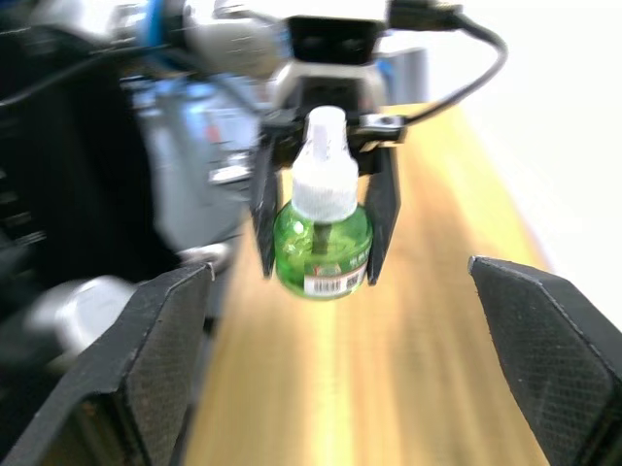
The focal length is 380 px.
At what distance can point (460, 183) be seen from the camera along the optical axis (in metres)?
0.441

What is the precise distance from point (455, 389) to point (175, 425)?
25.5 cm

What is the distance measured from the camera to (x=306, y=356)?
1.019 ft

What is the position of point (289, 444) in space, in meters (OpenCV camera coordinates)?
(-0.016, 0.150, 0.265)

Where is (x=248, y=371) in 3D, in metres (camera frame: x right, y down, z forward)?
(-0.052, 0.115, 0.309)

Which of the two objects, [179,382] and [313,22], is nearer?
[179,382]

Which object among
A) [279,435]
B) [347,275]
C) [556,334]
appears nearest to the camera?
[556,334]

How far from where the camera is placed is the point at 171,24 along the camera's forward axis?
28.7 cm

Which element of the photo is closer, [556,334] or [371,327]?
[556,334]

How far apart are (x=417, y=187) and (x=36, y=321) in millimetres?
405

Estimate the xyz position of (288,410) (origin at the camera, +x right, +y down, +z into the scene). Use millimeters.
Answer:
(-18, 134, 282)

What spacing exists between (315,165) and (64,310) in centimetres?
32.4

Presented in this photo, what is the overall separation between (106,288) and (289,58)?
0.974 feet

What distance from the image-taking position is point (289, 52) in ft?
0.629

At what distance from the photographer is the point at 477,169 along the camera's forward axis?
45.4 cm

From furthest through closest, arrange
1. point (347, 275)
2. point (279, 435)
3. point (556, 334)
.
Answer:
1. point (279, 435)
2. point (347, 275)
3. point (556, 334)

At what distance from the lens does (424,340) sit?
0.308 meters

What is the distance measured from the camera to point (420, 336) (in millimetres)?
310

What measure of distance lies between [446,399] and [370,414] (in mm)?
56

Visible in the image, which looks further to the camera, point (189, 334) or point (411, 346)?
point (411, 346)

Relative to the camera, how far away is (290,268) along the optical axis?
15.5cm

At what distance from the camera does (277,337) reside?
1.073 feet

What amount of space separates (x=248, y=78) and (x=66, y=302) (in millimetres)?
261
